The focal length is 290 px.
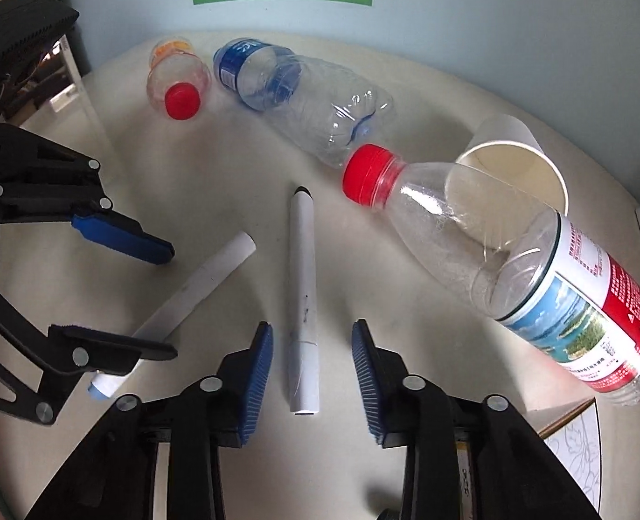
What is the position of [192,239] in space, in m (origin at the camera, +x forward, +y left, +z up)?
(0.158, 0.075, 0.012)

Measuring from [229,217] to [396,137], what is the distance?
0.149 meters

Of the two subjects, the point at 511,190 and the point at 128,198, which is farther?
the point at 128,198

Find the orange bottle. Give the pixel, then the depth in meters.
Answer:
(178, 81), 0.199 meters

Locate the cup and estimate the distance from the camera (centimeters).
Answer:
[509,171], 11.9 centimeters

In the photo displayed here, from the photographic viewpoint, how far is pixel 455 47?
288 mm

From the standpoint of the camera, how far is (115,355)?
10.0cm

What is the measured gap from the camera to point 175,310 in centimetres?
13.2

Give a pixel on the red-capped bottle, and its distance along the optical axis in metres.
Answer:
[518,260], 0.097 metres

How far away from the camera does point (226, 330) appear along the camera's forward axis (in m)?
0.130

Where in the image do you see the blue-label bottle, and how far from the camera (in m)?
(299, 86), 0.174 m

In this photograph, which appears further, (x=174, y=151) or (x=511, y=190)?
(x=174, y=151)

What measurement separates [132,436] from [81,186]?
0.133 meters

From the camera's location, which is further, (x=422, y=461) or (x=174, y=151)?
(x=174, y=151)

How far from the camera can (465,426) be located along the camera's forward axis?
64mm

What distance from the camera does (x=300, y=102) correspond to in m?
0.174

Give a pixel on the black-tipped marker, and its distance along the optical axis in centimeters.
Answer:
[302, 292], 14.0 centimeters

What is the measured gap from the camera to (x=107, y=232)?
0.119 m

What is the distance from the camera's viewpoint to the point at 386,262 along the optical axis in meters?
0.151

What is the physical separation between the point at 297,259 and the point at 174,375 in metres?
0.086

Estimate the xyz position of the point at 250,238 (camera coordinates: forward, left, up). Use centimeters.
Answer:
(15.7, 3.9, 1.2)

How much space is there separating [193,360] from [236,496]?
68 millimetres
